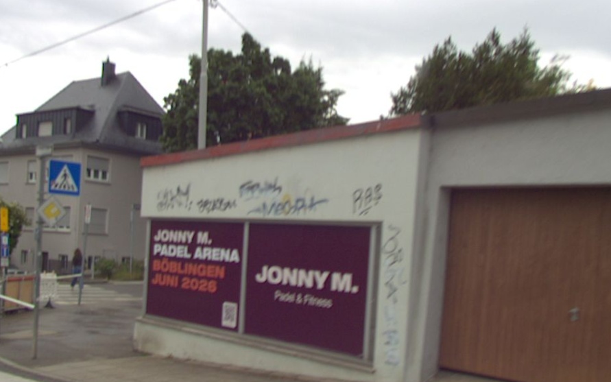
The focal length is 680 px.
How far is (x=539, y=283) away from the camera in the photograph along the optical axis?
313 inches

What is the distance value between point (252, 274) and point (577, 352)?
16.0 ft

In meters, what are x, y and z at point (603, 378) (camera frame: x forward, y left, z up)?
(7.40, -3.13, -1.94)

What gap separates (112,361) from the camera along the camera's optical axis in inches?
403

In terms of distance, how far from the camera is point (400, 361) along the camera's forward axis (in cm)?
857

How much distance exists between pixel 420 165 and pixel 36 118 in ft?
137

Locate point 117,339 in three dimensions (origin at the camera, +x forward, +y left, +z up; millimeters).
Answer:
(13156, 3738, -2861)

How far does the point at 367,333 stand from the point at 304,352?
110cm

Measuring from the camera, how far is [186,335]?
11420 mm

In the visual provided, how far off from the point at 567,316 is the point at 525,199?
1.37 m

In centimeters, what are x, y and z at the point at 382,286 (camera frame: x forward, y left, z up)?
(898, -99, -122)

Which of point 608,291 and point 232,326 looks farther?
point 232,326

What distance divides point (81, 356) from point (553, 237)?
294 inches

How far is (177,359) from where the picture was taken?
10771 millimetres

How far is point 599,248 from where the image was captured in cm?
760

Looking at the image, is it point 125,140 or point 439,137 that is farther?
point 125,140

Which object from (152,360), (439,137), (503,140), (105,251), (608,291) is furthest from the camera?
(105,251)

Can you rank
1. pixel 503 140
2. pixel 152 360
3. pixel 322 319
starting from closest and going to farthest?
pixel 503 140 → pixel 322 319 → pixel 152 360

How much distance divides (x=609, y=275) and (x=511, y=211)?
1266 millimetres

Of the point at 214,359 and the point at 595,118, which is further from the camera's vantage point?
the point at 214,359

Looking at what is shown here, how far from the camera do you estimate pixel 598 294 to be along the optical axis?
753 centimetres

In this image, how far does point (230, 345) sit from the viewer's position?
35.0 ft

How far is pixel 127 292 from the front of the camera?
1014 inches
